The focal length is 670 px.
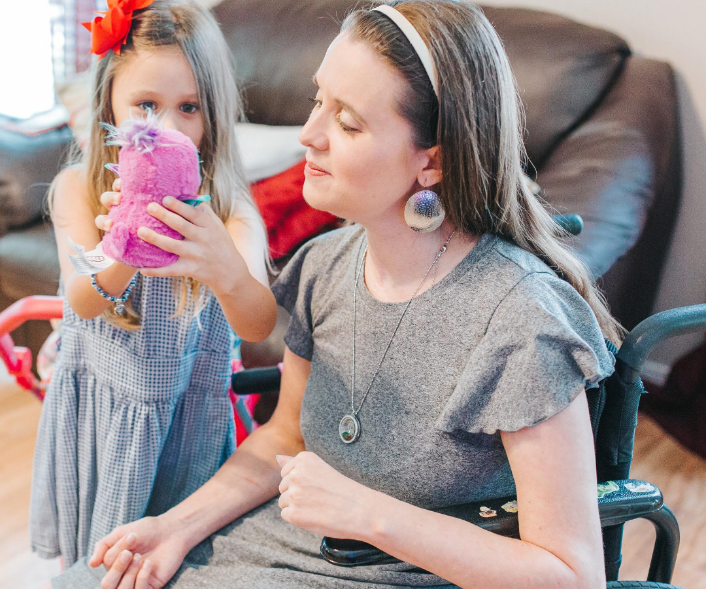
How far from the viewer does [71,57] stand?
3.29m

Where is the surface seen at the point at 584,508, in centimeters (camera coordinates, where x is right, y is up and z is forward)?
(26, -24, 75)

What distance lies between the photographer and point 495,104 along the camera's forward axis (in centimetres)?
83

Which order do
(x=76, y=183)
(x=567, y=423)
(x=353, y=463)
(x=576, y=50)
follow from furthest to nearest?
(x=576, y=50) → (x=76, y=183) → (x=353, y=463) → (x=567, y=423)

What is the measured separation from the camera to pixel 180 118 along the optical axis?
1.09 metres

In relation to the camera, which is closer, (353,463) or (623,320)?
(353,463)

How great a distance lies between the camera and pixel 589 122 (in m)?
1.93

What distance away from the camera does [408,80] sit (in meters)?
0.82

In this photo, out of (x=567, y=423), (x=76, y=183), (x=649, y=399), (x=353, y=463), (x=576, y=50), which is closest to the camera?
(x=567, y=423)

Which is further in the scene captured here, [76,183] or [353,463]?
[76,183]

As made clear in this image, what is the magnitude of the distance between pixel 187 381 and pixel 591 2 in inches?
76.1

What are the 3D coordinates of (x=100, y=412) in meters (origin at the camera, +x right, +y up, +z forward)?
(-0.43, -0.20, 1.15)

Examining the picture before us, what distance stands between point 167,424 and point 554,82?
143cm

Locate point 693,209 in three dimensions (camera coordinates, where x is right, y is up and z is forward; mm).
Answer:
(1133, 284, 2236)

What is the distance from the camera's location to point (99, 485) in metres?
1.14

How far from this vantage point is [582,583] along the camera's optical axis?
2.44ft

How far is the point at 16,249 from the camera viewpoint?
2234 millimetres

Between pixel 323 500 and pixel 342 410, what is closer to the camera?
pixel 323 500

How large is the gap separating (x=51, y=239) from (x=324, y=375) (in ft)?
5.17

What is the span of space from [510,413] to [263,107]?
196 cm

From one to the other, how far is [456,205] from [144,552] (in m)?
0.66

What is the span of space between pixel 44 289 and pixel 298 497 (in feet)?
5.51

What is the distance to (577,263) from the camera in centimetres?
93
